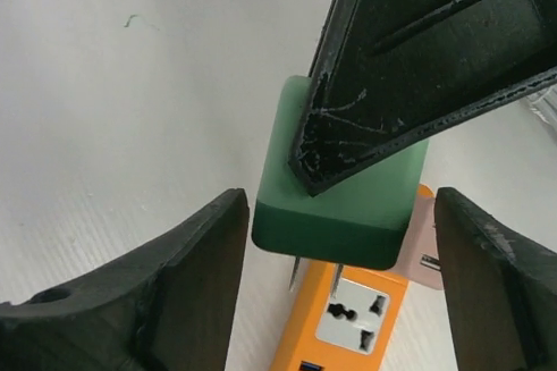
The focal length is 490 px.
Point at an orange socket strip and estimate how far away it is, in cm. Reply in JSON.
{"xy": [323, 369], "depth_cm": 25.3}
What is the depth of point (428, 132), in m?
0.114
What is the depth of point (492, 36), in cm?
10.9
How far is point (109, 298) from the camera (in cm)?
7.0
